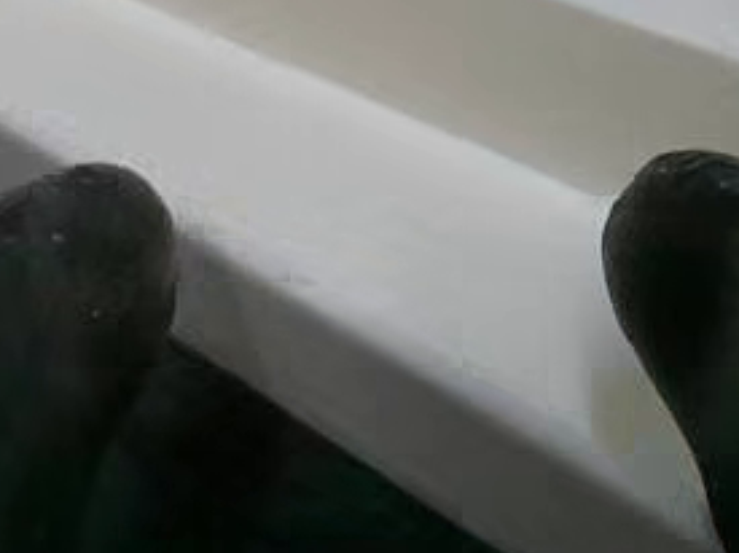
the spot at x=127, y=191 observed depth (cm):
10
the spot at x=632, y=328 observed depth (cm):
10
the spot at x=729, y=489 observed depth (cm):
8
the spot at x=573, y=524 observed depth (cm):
10
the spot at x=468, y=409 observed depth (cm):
11
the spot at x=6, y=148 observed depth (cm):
15
